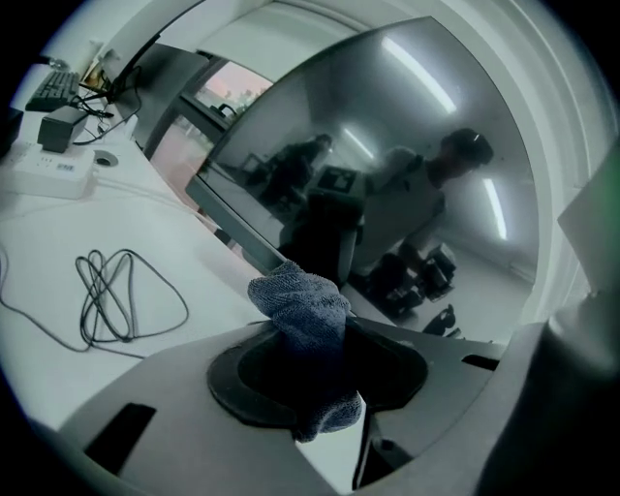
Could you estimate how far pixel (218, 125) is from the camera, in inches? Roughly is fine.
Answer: 17 inches, roughly.
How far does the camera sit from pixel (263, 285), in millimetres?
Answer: Estimated at 95 millimetres.
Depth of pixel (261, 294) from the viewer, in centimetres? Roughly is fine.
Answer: Around 9 centimetres.
